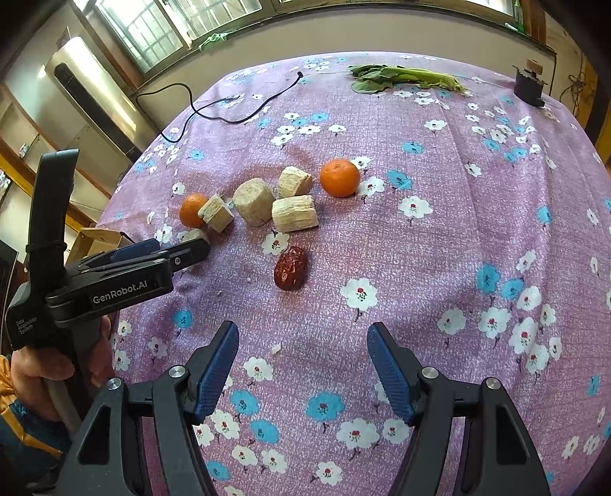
the point at <328, 432>-to-point at <371, 175> depth gap (centimeters): 6.9
closer to camera (the point at <474, 216> vs the point at <353, 406>): point at <353, 406>
range to the point at <249, 250> (centimeters): 19.5
the point at <371, 175> / the point at <365, 424> distance (centimeters): 19.5
the point at <365, 424> distance from lens (centimeters): 11.9
camera range to the point at <240, 191> (centimeters): 19.0
